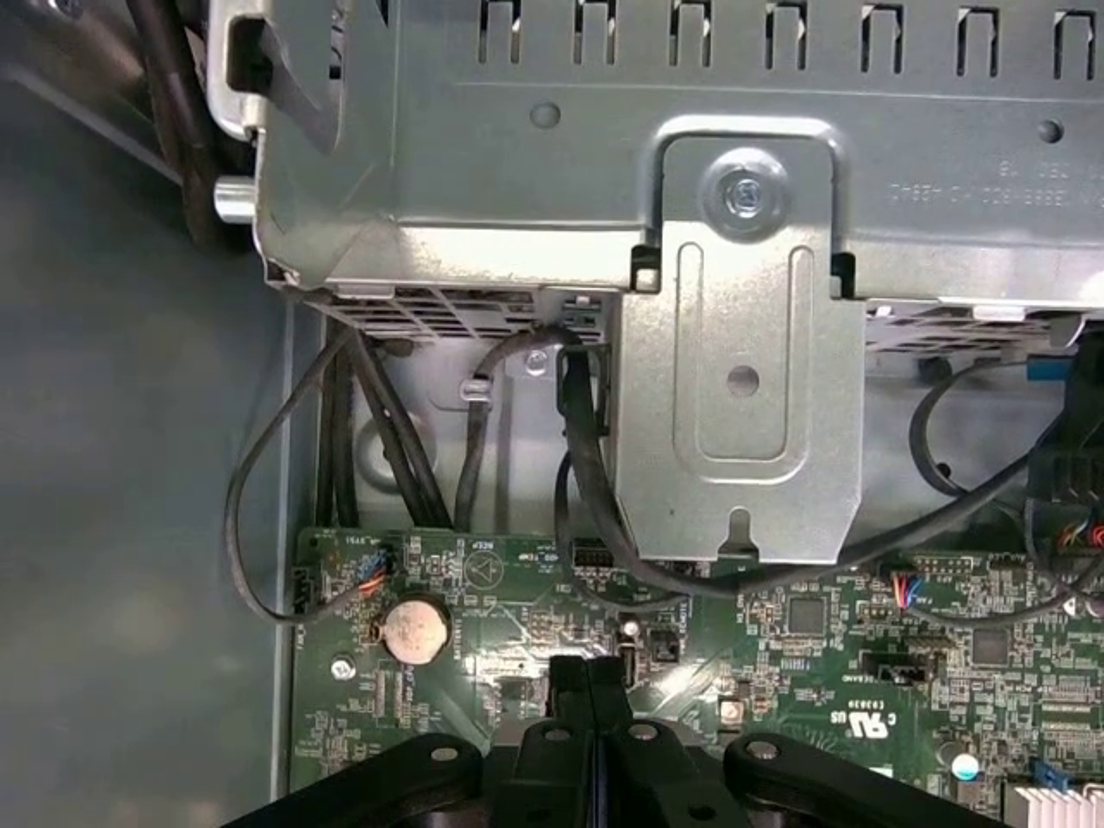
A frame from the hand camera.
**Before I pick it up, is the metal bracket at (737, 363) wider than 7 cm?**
No.

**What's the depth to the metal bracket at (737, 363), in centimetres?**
13.4 cm.

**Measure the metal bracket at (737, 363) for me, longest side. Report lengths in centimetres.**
7.9 cm.

